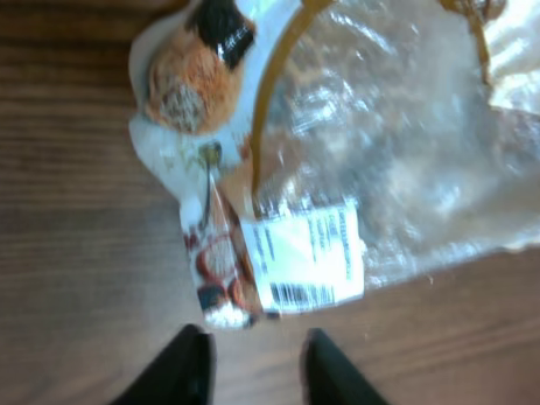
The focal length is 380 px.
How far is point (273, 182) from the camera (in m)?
0.118
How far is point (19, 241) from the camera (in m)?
0.144
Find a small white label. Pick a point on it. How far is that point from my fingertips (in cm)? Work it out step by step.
Where the fingertips would meet: pixel (250, 345), depth ≈ 9.5 cm
Small white label: pixel (303, 245), depth ≈ 12.9 cm
Forward = object depth - fingertip depth = 12.9 - 9.5 = 3.4 cm
Right of the fingertips ≈ 1.8 cm
Down from the fingertips ≈ -2.2 cm
Distance = sqrt(forward^2 + right^2 + down^2) = sqrt(3.4^2 + 1.8^2 + (-2.2)^2) = 4.4 cm
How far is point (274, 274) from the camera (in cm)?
13.8
